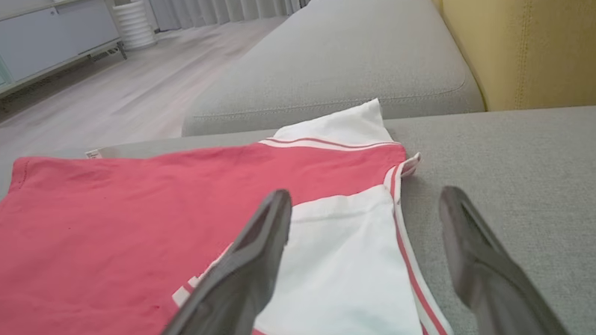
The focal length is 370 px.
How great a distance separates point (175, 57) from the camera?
285.6 centimetres

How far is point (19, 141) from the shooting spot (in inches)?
75.17

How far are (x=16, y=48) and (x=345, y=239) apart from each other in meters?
2.744

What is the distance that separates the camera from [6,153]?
5.899ft

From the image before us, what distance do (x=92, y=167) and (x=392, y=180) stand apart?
334 mm

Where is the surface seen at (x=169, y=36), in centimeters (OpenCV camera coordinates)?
(-121.8, -126.3, 377.8)

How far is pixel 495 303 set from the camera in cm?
6.6

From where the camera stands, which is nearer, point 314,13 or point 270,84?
point 270,84

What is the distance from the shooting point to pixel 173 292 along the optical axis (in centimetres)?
25.8

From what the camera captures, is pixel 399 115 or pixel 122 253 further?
pixel 399 115

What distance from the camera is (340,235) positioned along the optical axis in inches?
9.39

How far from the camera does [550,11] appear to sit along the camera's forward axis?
423 mm

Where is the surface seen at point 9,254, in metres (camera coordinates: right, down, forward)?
(-0.240, 0.073, 0.342)

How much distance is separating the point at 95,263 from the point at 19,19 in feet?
8.771

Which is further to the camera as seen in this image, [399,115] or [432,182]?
[399,115]

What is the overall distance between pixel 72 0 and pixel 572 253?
3205mm

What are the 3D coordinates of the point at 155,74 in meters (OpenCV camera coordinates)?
(-0.891, -0.590, 2.505)

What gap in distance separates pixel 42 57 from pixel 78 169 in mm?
2526

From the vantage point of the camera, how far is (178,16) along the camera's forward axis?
13.161ft

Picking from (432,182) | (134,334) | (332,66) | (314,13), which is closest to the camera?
(134,334)

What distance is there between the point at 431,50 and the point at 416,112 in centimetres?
20.3

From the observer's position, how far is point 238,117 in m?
0.675

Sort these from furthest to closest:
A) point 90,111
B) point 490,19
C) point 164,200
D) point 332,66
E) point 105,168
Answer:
point 90,111 > point 332,66 > point 490,19 > point 105,168 > point 164,200
